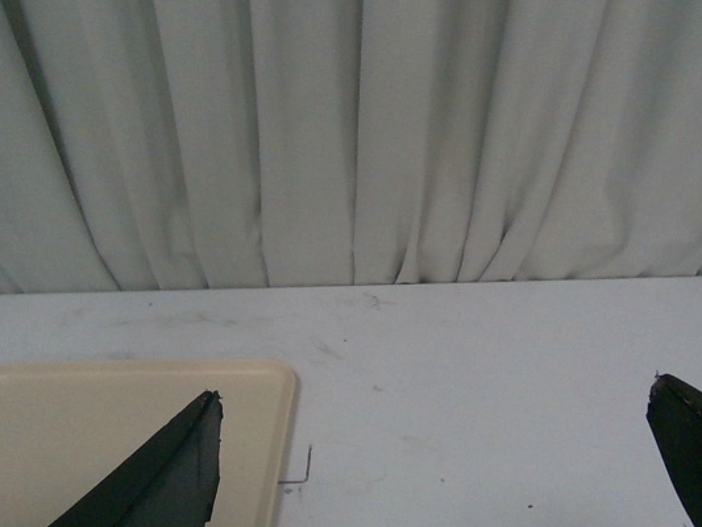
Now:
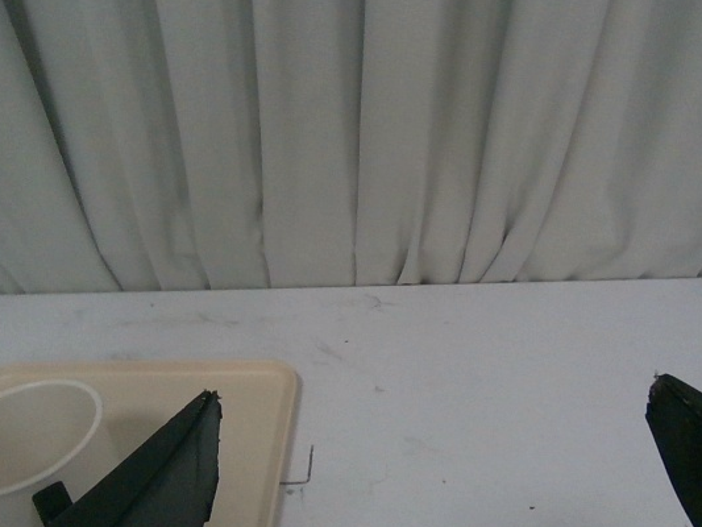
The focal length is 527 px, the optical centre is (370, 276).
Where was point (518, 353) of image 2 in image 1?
[516, 352]
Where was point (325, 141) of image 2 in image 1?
[324, 140]
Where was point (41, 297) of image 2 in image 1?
[39, 296]
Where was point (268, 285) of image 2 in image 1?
[266, 284]
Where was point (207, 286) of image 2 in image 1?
[205, 285]
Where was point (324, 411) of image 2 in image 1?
[323, 410]
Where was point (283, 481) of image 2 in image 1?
[282, 480]
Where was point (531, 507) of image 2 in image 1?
[529, 506]
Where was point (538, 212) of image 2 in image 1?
[536, 211]
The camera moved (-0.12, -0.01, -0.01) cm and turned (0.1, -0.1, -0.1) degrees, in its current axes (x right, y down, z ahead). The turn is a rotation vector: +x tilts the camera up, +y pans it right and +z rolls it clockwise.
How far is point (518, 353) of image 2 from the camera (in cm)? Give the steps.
Match in image 1: (516, 352)
Lens distortion: small
Corrected for the turn = (516, 352) rotated by (-0.1, 0.1, 0.1) degrees = (517, 353)
Shift in x = 517 − 518 = -1 px, too small to triangulate
Depth by eye ≈ 51.6 cm
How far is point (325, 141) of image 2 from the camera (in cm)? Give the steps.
Match in image 1: (324, 140)
Lens distortion: small
Corrected for the turn = (324, 140) rotated by (-0.1, 0.1, 0.1) degrees = (325, 141)
Shift in x = 325 − 325 = 0 px, too small to triangulate
Depth by eye ≈ 50.2 cm
